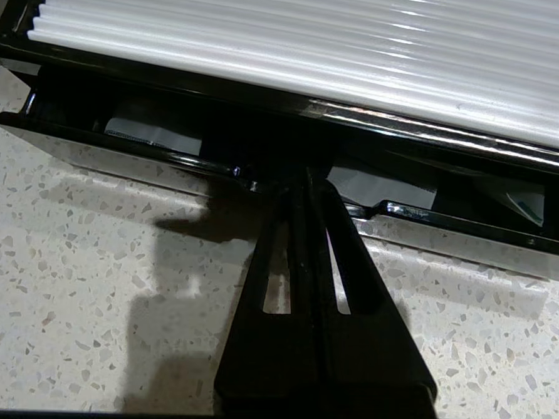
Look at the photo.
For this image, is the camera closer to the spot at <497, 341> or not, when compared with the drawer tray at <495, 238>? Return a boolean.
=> false
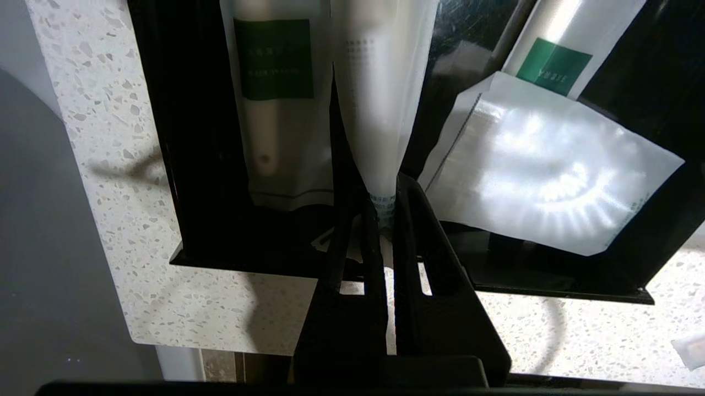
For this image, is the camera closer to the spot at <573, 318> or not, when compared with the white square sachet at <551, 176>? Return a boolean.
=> false
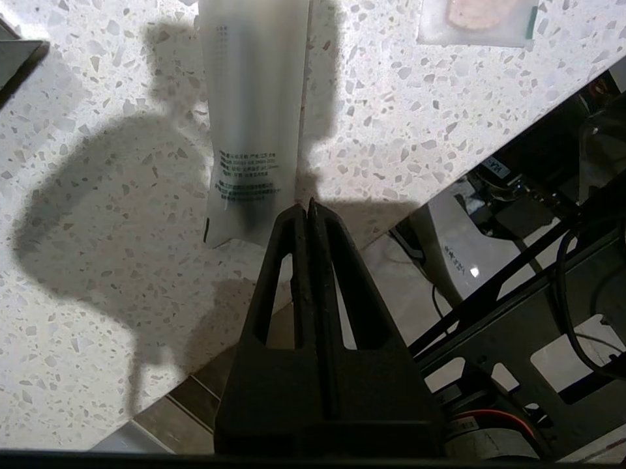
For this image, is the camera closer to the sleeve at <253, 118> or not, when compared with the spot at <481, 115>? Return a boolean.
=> true
